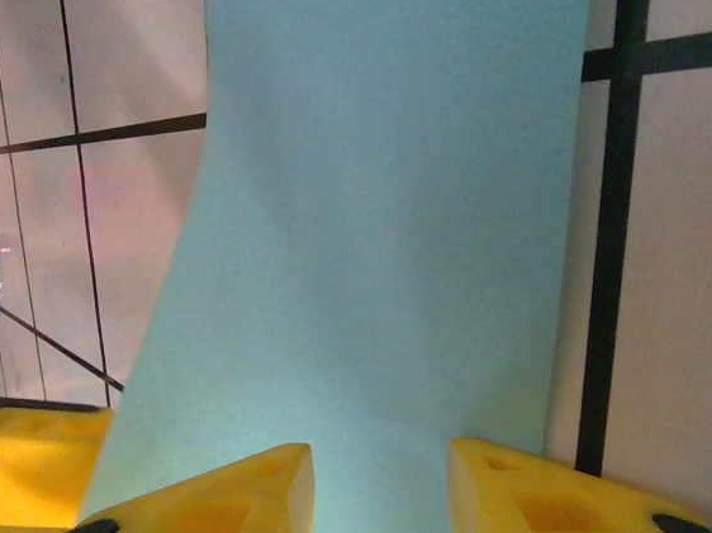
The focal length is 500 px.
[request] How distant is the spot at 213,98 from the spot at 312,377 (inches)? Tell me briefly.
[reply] 3.0 inches or so.
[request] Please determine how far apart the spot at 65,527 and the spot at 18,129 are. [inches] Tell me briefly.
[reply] Straight line: 8.1 inches.
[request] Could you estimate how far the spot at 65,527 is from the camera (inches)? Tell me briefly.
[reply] Depth: 5.0 inches.
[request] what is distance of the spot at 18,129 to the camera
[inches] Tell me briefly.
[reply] Around 9.9 inches.
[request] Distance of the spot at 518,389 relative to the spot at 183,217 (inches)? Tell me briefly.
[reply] It's about 4.3 inches.
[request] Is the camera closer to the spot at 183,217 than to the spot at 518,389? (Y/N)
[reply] N
